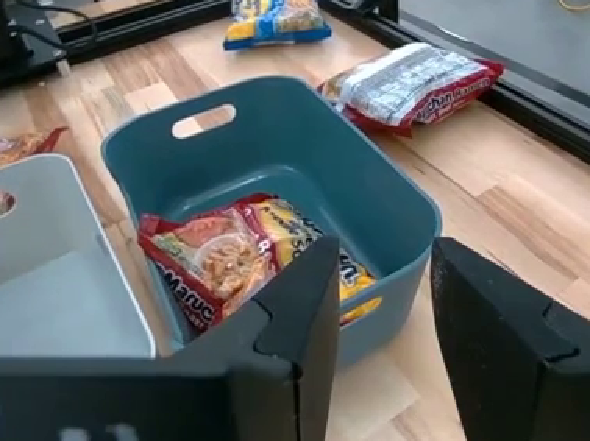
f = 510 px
- Which way to the white bin at pixel 13,292 from the tool tip, left or right?
- left
- Which way to the teal bin at pixel 287,151 from the tool tip, left or right?
- left
- Which way to the packet at pixel 405,89 from the tool tip, left or right?
- right
